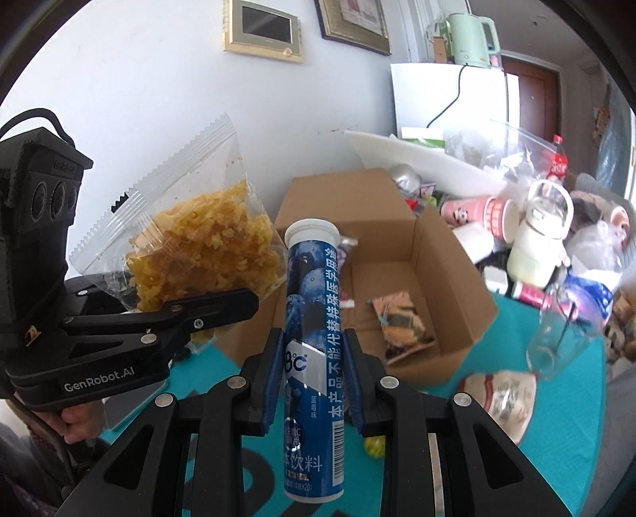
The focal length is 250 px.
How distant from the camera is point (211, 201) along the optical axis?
0.351ft

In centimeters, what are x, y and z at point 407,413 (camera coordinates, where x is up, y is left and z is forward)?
(-4.2, -2.8, 6.0)

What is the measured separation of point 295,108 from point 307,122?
0.188ft

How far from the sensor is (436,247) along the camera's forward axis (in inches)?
11.46

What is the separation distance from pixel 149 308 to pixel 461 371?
0.320 meters

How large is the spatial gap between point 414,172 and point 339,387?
0.532 meters

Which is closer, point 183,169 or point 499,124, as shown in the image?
point 183,169

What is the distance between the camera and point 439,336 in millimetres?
277

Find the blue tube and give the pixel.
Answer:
(314, 337)

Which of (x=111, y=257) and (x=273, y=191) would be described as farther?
(x=273, y=191)

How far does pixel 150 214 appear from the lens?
0.306 feet

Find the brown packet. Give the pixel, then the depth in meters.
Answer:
[401,321], 0.292 meters

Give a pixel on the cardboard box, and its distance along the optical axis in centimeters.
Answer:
[401, 253], 40.3 centimeters

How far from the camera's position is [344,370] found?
0.100 meters

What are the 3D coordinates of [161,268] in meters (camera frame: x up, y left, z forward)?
(0.002, 0.073, 0.103)

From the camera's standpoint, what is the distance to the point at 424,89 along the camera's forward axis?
2.148 ft

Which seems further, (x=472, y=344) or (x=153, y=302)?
(x=472, y=344)

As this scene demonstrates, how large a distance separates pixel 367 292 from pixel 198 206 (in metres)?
0.305

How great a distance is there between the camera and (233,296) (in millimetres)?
125

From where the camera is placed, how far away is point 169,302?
10.5 centimetres
